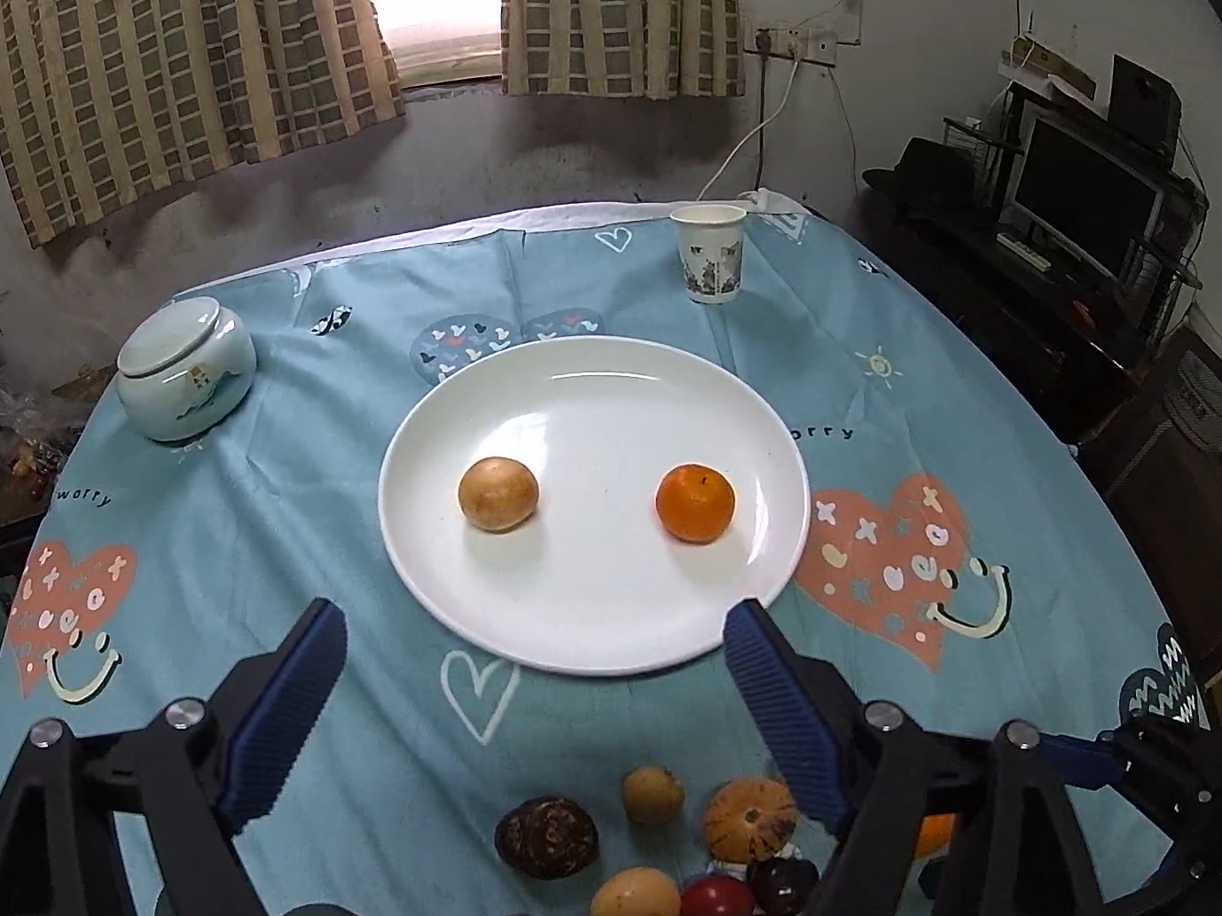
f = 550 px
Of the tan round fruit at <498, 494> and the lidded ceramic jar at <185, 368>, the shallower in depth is the tan round fruit.
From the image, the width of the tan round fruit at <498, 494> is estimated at 4.5 cm.
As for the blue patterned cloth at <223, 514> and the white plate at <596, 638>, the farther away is the blue patterned cloth.
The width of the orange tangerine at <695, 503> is 4.6 cm.
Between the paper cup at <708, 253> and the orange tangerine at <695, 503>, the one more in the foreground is the orange tangerine.
